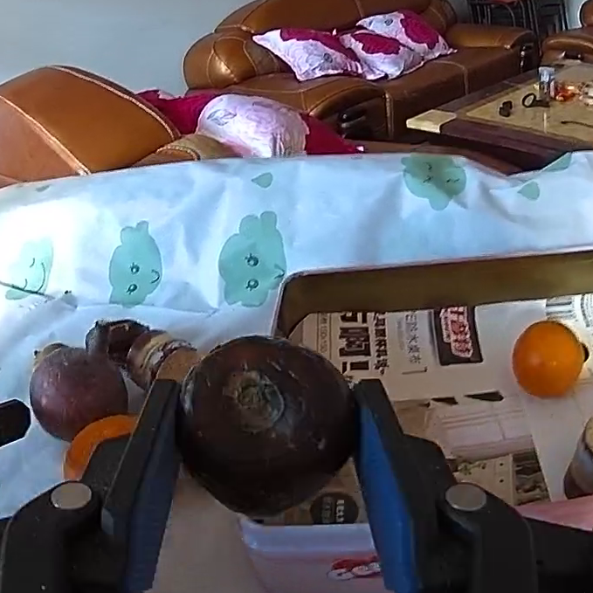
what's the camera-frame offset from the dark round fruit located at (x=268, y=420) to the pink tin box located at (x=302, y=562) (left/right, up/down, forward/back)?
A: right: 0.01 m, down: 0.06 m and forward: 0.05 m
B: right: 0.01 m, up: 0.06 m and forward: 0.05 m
A

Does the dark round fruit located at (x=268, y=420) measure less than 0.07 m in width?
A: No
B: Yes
B

